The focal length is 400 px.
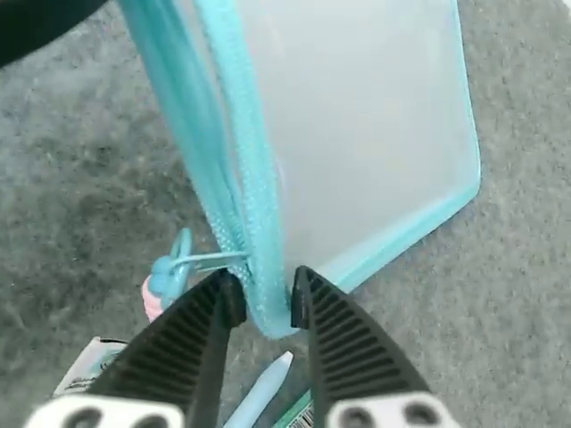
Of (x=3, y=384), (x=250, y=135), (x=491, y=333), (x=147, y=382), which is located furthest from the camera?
(x=491, y=333)

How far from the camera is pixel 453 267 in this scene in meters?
0.25

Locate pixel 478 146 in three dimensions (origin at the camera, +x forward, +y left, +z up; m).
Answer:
(0.275, -0.126, 0.046)

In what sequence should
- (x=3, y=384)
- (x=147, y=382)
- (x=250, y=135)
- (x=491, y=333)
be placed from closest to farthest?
(x=147, y=382), (x=250, y=135), (x=3, y=384), (x=491, y=333)

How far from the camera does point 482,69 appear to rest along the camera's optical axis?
29.0 cm

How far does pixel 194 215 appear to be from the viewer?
0.20m

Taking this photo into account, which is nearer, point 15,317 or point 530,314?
point 15,317

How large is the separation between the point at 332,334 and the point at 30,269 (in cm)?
14.5

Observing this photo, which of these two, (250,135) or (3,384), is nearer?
(250,135)

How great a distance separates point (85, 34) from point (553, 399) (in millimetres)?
349

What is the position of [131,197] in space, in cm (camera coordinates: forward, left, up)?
(19.3, 7.8, 0.8)

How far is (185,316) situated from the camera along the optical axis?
10.2cm

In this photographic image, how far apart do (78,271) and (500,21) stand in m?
0.33

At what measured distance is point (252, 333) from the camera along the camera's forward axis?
7.97 inches

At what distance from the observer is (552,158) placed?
0.30 metres

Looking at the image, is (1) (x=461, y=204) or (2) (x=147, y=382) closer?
(2) (x=147, y=382)

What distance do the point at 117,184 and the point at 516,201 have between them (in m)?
0.25

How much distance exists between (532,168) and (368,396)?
0.27m

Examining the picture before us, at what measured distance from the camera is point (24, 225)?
17.7cm

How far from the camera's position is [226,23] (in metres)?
0.10

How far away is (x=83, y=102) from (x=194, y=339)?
149 mm

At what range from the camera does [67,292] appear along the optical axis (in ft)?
0.58

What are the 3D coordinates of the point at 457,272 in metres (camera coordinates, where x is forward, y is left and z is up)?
(0.252, -0.102, -0.036)
